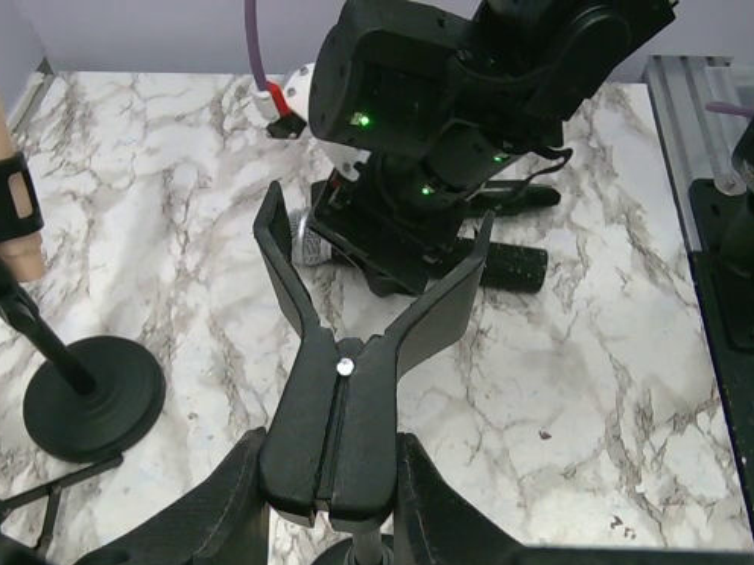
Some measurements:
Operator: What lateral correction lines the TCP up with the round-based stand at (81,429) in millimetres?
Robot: 210 mm to the left
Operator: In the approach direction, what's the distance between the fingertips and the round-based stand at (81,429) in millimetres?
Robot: 179 mm
